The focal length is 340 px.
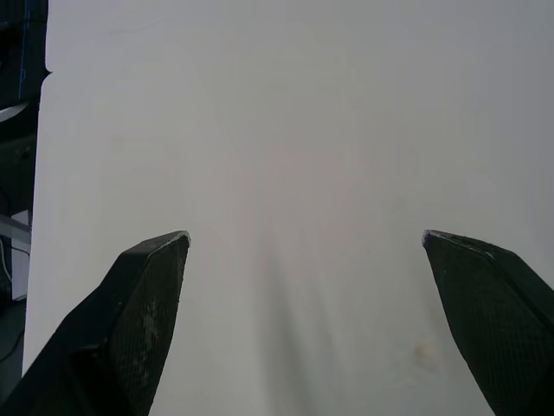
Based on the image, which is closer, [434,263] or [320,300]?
[434,263]

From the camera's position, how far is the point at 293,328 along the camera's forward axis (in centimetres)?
16.2

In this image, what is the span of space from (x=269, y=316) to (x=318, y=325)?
0.024 m

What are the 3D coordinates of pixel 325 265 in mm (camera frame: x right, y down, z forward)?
(23, 27, 170)

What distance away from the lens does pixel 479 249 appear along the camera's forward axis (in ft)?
0.257

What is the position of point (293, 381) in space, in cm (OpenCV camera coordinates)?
(0.6, 7.7, 15.3)

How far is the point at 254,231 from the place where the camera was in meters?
0.185

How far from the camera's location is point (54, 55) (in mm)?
285

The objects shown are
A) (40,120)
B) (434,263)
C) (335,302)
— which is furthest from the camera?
(40,120)

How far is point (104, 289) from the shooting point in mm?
64

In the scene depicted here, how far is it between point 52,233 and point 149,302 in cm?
18.4

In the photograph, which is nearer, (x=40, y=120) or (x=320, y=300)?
(x=320, y=300)

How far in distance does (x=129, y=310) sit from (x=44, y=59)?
1.090ft

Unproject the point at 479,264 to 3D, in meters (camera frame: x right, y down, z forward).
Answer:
(0.045, 0.012, 0.075)

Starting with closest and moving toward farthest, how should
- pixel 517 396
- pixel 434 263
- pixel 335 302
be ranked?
pixel 517 396, pixel 434 263, pixel 335 302

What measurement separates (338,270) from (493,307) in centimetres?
9.9

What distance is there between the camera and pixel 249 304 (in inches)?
6.66

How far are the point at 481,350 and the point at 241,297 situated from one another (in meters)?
0.116

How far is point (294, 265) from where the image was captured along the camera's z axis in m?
0.174

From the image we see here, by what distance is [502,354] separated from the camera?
0.068m

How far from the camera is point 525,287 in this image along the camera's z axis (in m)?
0.065

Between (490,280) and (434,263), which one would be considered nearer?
(490,280)
